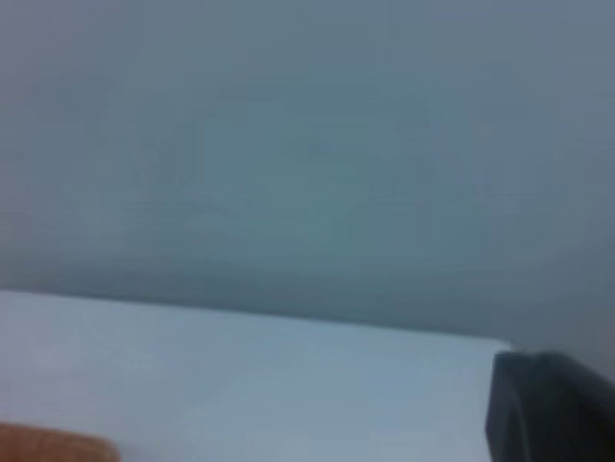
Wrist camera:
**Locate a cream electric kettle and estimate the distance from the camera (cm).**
Cream electric kettle not found.

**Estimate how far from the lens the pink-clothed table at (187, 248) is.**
Not in frame.

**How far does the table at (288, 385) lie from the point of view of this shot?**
About 76.0 cm.

